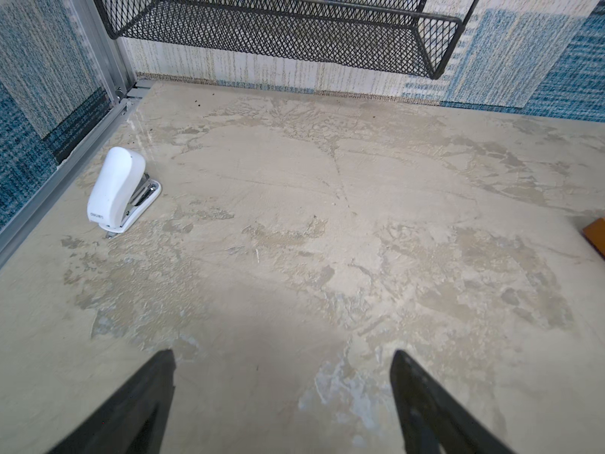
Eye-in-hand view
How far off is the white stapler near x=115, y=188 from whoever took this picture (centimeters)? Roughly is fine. 18 cm
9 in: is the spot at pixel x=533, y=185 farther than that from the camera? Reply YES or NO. YES
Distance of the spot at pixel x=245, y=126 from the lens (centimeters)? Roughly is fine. 30 cm
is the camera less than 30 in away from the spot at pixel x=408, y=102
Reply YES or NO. YES
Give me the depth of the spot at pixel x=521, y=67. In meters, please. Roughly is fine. 0.38 m
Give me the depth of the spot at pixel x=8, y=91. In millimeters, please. 238 mm
